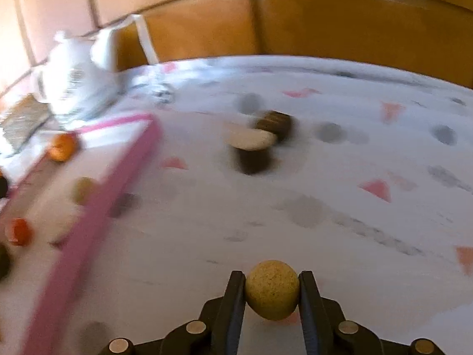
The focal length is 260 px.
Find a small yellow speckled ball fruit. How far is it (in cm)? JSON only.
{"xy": [272, 289], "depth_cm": 10.6}
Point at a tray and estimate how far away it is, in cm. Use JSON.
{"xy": [89, 236], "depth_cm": 16.1}
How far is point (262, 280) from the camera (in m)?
0.108
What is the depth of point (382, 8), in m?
0.274
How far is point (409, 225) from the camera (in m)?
0.173
